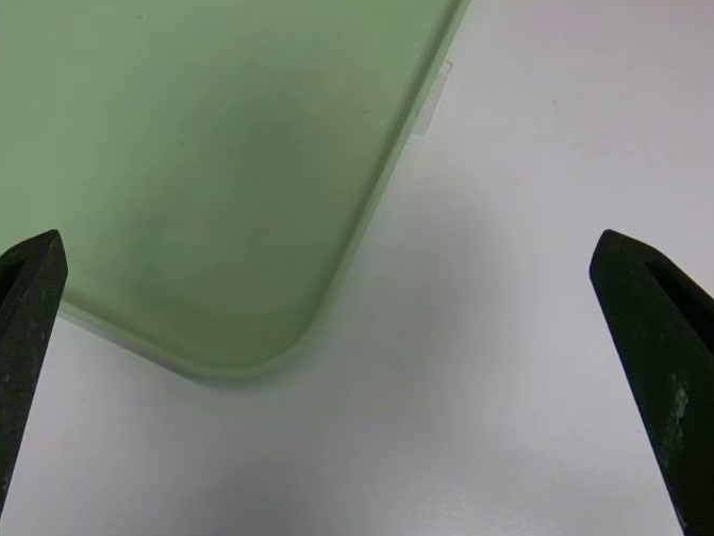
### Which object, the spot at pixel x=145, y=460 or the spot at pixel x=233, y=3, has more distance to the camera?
the spot at pixel x=233, y=3

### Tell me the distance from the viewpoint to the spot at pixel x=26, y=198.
9.5 in

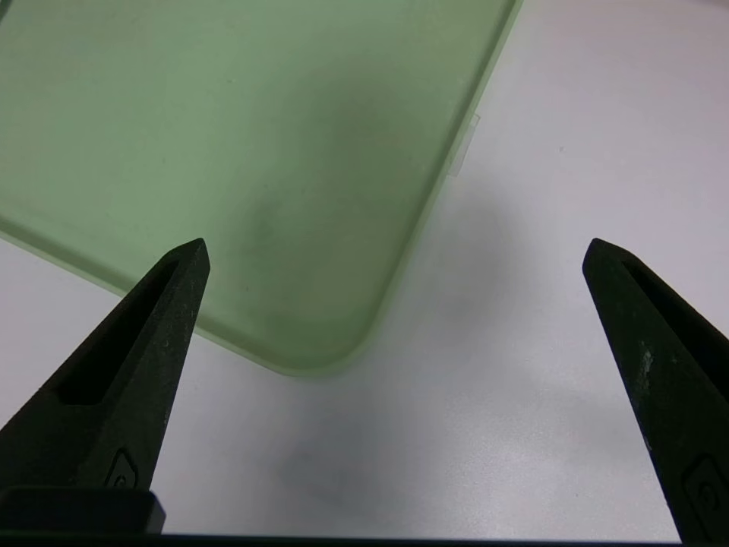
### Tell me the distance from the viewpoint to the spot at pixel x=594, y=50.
8.8 in

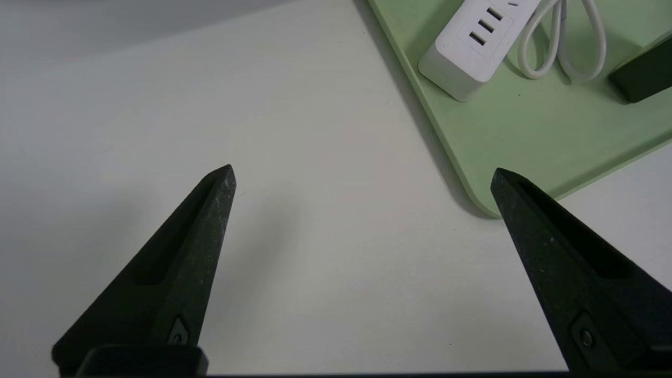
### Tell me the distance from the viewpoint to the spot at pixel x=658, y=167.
11.3 in

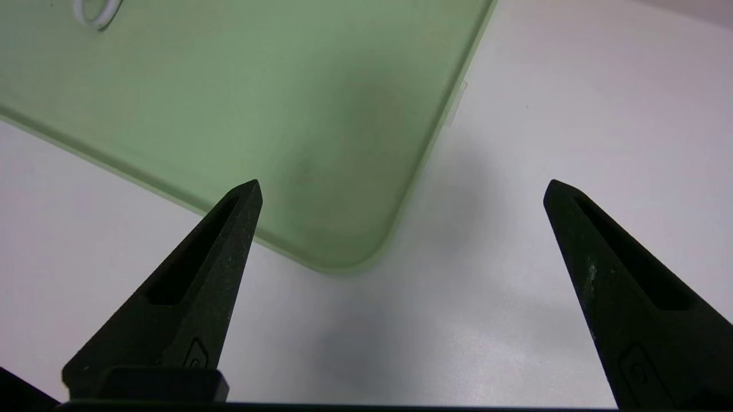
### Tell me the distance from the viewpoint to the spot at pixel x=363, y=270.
8.6 in

